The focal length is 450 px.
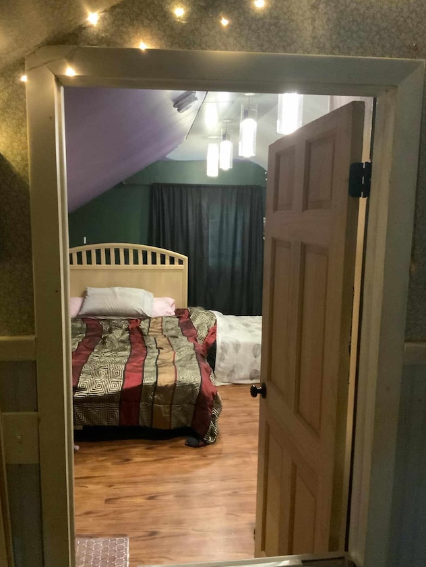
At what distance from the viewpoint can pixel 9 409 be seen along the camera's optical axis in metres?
1.20

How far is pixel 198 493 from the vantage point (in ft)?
9.13

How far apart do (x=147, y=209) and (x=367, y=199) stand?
4.63 m

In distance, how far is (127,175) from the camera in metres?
5.17

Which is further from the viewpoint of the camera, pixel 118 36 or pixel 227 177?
pixel 227 177

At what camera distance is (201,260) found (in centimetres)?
575

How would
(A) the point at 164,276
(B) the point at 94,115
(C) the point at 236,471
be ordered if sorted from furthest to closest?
(A) the point at 164,276
(C) the point at 236,471
(B) the point at 94,115

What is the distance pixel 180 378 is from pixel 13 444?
2126 mm

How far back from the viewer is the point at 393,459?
1.29 m

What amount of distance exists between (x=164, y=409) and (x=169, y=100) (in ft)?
6.99

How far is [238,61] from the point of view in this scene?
1117mm

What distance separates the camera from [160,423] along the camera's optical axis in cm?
327

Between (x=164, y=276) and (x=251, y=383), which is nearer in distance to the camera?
(x=251, y=383)

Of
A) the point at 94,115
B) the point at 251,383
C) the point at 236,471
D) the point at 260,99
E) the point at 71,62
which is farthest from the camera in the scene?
the point at 251,383

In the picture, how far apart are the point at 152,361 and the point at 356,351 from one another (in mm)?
2436

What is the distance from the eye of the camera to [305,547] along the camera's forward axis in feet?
5.22

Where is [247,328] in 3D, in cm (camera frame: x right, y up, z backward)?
(36, -48, -478)

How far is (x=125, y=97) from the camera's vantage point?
229 cm

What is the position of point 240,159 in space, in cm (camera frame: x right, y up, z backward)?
(35, 160, -576)

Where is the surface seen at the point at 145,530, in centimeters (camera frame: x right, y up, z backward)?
(-37, -136, -245)

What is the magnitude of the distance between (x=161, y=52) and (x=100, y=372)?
2673 millimetres

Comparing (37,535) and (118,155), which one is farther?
(118,155)

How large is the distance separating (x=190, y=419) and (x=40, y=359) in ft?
7.64
